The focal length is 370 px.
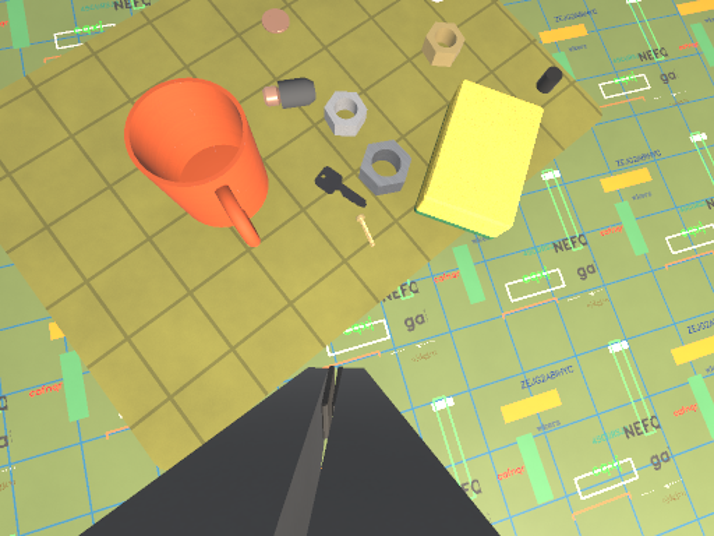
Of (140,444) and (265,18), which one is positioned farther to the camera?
(265,18)

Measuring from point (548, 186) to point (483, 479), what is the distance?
256 mm

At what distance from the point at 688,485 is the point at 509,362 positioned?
17.1 centimetres

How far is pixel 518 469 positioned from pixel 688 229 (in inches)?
10.57

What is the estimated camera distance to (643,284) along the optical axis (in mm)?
328

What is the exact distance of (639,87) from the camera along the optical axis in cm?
36.7

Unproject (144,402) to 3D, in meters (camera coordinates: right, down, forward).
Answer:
(-0.160, 0.101, 0.279)

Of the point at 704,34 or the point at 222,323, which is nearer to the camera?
the point at 222,323

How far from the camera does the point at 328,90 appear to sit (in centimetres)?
33.9

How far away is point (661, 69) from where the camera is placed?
373mm

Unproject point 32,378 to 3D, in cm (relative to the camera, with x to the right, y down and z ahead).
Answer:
(-24.3, 8.3, 27.7)

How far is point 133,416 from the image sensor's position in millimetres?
277

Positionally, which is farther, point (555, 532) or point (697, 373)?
point (697, 373)

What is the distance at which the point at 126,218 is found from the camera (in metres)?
0.304

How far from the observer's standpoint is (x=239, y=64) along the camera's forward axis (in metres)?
0.337

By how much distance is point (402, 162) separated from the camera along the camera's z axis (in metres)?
0.309

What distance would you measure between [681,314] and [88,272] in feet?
1.641
